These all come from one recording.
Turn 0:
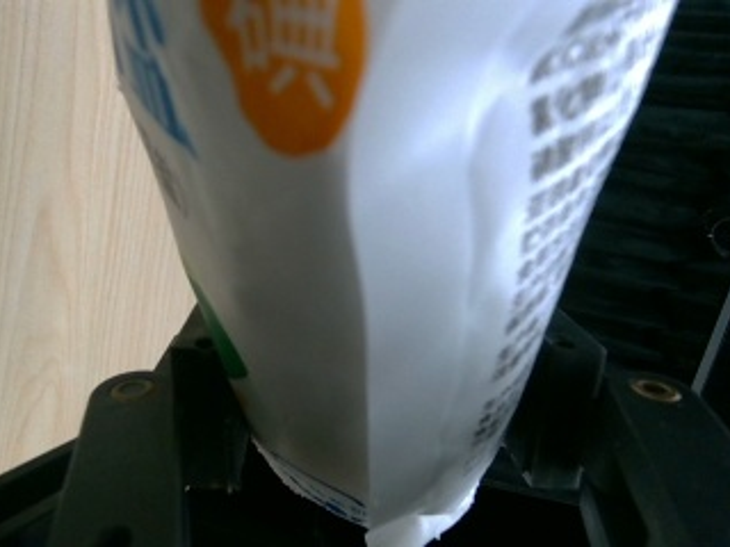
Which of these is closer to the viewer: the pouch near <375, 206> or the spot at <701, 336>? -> pouch near <375, 206>
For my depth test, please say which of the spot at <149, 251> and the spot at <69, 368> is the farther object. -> spot at <149, 251>
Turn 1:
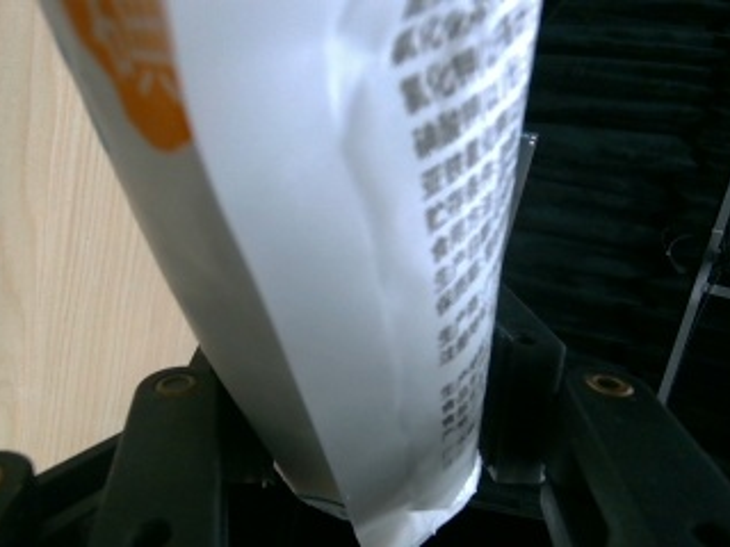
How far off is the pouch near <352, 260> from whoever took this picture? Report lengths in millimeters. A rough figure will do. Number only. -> 51
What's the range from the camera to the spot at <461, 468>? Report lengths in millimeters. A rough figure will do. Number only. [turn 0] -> 78
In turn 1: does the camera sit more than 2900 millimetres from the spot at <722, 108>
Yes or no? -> no
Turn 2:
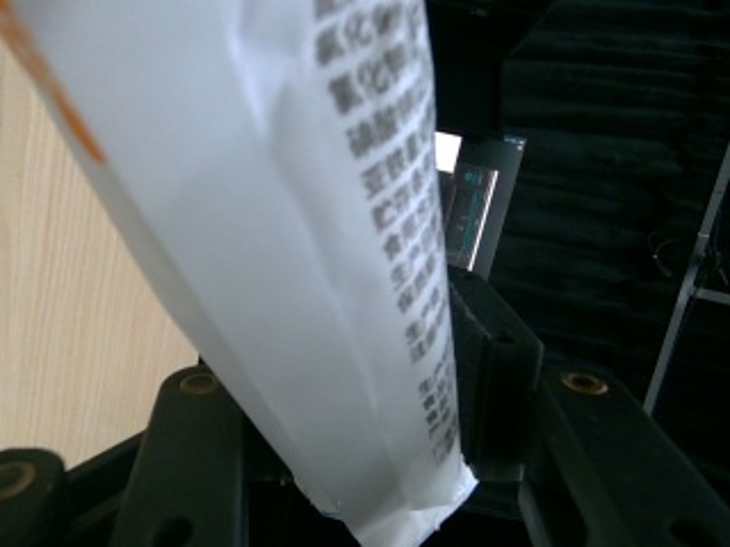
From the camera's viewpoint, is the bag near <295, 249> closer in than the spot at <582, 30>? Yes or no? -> yes
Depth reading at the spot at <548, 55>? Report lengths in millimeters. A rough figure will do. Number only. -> 2314
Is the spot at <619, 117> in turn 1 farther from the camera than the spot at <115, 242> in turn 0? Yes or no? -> yes
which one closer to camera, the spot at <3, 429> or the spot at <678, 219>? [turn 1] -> spot at <3, 429>
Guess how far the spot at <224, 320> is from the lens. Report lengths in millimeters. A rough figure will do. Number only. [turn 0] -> 64
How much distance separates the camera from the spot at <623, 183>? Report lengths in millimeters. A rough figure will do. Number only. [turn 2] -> 2279
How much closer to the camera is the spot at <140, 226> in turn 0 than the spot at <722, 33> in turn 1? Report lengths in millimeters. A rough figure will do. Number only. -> 1972
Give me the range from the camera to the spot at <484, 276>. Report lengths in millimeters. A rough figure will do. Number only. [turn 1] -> 64
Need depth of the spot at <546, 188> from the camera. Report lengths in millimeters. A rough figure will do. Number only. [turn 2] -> 2285
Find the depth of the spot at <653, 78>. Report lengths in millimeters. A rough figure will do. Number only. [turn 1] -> 2249
